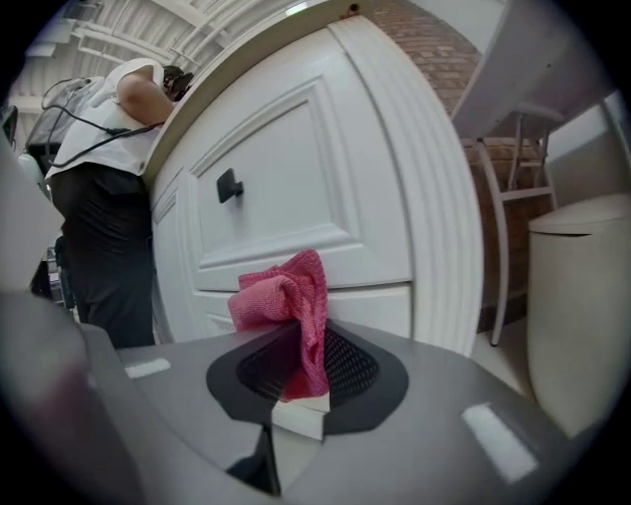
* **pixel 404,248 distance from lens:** 93 millimetres
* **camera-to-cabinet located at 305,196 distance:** 119 millimetres
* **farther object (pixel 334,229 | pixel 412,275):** Pixel 334,229
